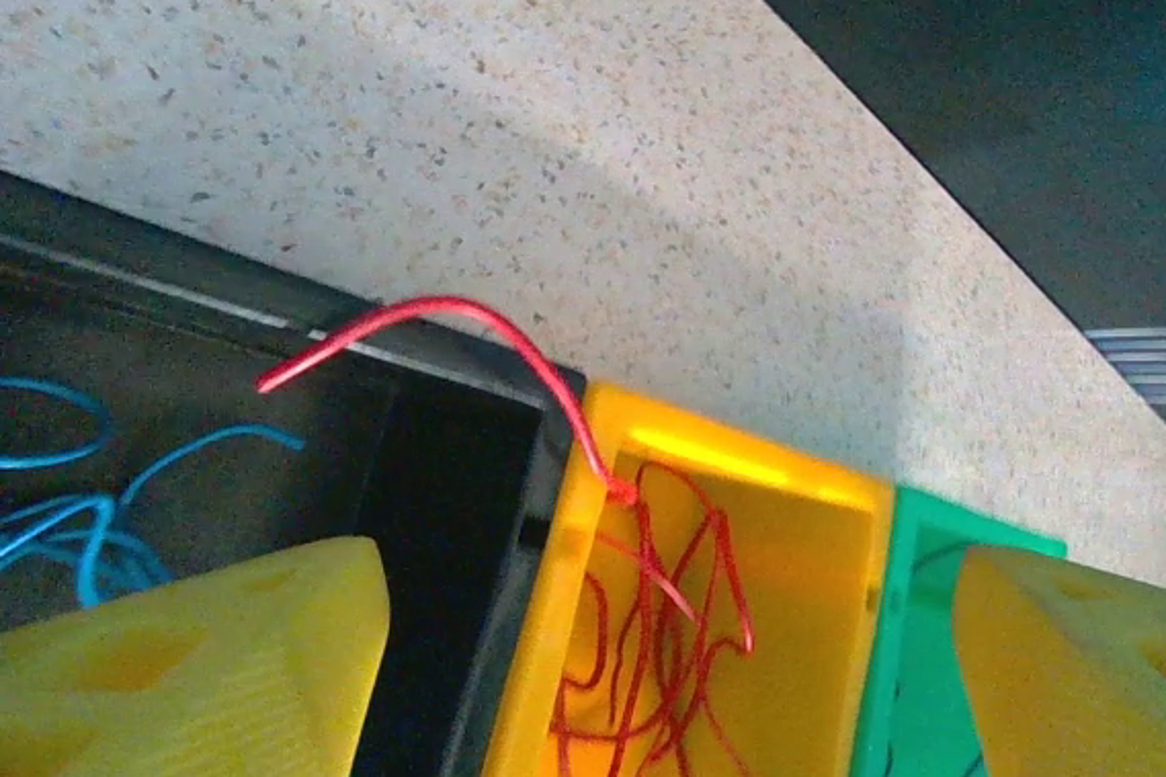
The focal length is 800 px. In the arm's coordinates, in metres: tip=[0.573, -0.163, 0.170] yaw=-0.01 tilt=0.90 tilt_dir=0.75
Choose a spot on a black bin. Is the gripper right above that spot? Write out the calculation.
Black bin: pixel (441, 499)
Spot straight below the gripper: (284, 466)
Error right in the image ≈ 0.021 m
Error up in the image ≈ -0.005 m
Image right, in the arm's axes = (cos(yaw), sin(yaw)) = (cos(-0.01), sin(-0.01)) = (1.000, -0.010)
Image up, in the arm's axes = (-sin(yaw), cos(yaw)) = (0.010, 1.000)
Move = error right * image right + error up * image up = 0.021 * (1.000, -0.010) + (-0.005) * (0.010, 1.000) = (0.021, -0.005) m
Goal = tip + move = (0.573, -0.163) + (0.021, -0.005) = (0.594, -0.168) m
Distance to move = sqrt(0.021^2 + (-0.005)^2) = 0.022 m
Lined up (within 0.02 m)? 0.022 >= 0.02, so no
